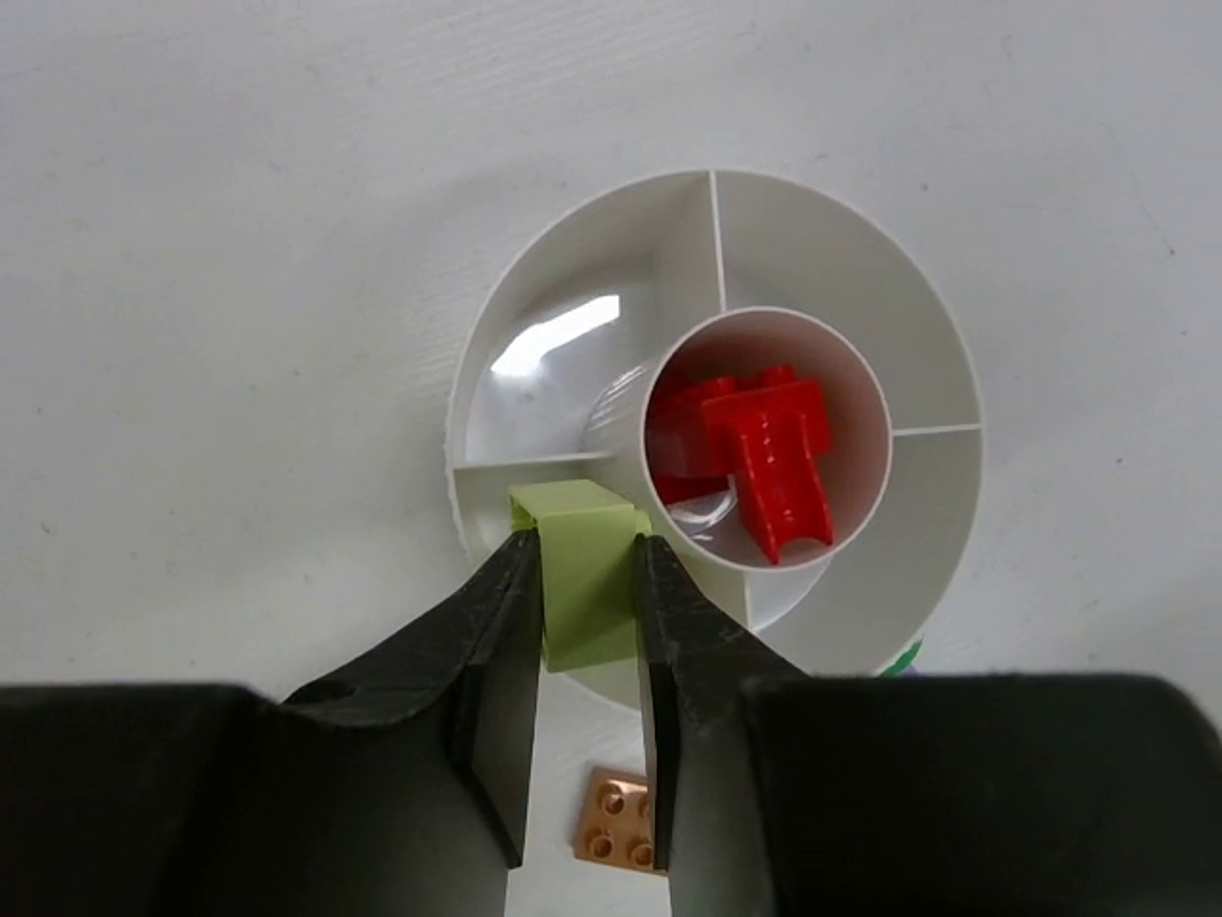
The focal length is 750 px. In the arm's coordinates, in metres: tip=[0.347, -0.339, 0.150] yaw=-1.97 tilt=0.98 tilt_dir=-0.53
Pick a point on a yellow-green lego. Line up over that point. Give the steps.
Yellow-green lego: pixel (583, 583)
Spot straight below the gripper: (587, 550)
Error right in the image ~ -0.002 m
Error up in the image ~ -0.006 m
Image right, in the arm's axes = (cos(yaw), sin(yaw)) = (cos(-1.97), sin(-1.97)) = (-0.389, -0.921)
Image up, in the arm's axes = (-sin(yaw), cos(yaw)) = (0.921, -0.389)
Move = error right * image right + error up * image up = -0.002 * (-0.389, -0.921) + (-0.006) * (0.921, -0.389) = (-0.005, 0.004) m
Target = tip + move = (0.347, -0.339) + (-0.005, 0.004) = (0.342, -0.335) m
Distance to move = sqrt((-0.005)**2 + 0.004**2) = 0.006 m
Lined up to begin with (within 0.02 m)? 0.006 < 0.02, so yes
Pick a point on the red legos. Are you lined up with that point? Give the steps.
Red legos: pixel (764, 459)
Spot straight below the gripper: (587, 550)
Error right in the image ~ 0.044 m
Error up in the image ~ 0.020 m
Image right, in the arm's axes = (cos(yaw), sin(yaw)) = (cos(-1.97), sin(-1.97)) = (-0.389, -0.921)
Image up, in the arm's axes = (-sin(yaw), cos(yaw)) = (0.921, -0.389)
Move = error right * image right + error up * image up = 0.044 * (-0.389, -0.921) + 0.020 * (0.921, -0.389) = (0.001, -0.048) m
Target = tip + move = (0.347, -0.339) + (0.001, -0.048) = (0.348, -0.387) m
Distance to move = sqrt(0.001**2 + (-0.048)**2) = 0.048 m
Lined up (within 0.02 m)? 0.048 >= 0.02, so no
